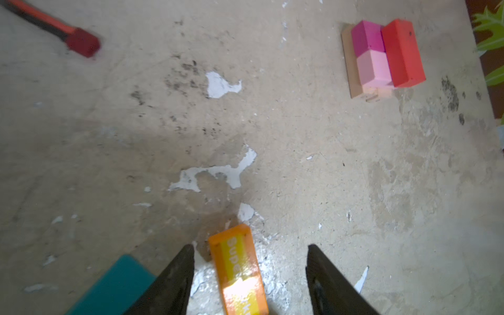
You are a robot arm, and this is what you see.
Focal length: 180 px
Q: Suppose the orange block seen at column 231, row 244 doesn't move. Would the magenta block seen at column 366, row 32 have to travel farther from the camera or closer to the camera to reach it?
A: Closer
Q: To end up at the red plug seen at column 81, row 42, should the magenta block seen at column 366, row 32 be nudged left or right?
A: Left
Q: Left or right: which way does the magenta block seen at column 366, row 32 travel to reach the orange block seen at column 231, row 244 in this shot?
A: Left
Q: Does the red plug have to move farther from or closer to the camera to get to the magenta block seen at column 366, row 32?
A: Farther
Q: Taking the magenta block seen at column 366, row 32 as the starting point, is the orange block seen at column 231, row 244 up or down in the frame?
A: Down
